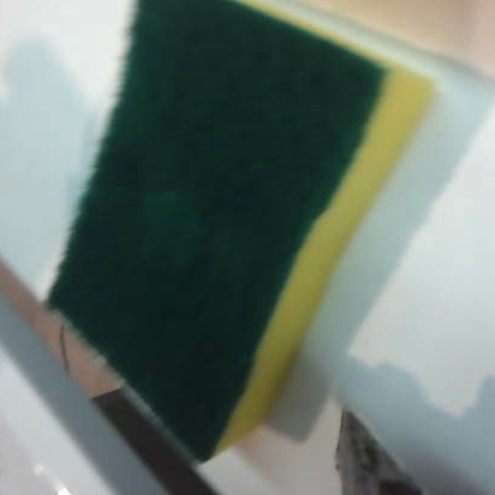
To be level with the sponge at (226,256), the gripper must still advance 37 millimetres.
